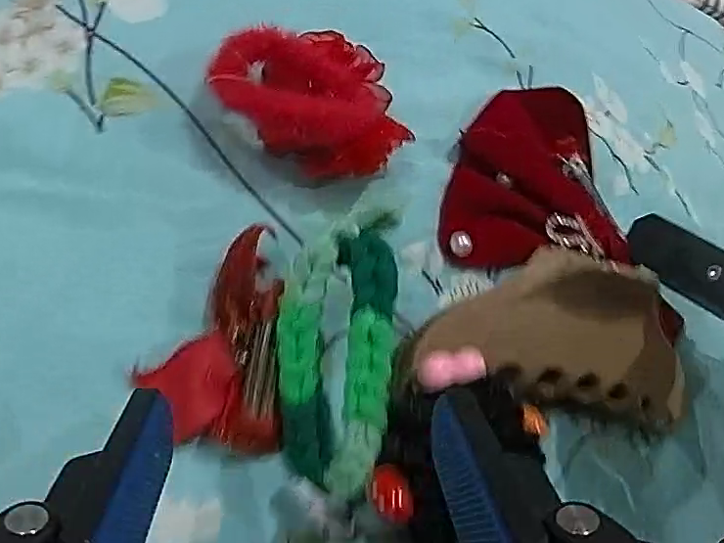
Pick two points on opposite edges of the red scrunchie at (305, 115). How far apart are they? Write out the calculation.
Real span ≈ 6.3 cm
Edge pixels: (246, 29), (383, 166)
Span in pixels = sqrt((383 - 246)^2 + (166 - 29)^2) = 194 px
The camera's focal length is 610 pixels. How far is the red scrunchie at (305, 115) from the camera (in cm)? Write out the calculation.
Depth = focal length * real span / span in pixels = 610 * 6.3 / 194 = 19.8 cm
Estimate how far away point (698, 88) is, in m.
0.33
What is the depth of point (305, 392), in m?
0.17
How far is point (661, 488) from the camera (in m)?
0.19
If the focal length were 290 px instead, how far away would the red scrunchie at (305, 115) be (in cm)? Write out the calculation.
Depth = focal length * real span / span in pixels = 290 * 6.3 / 194 = 9.4 cm
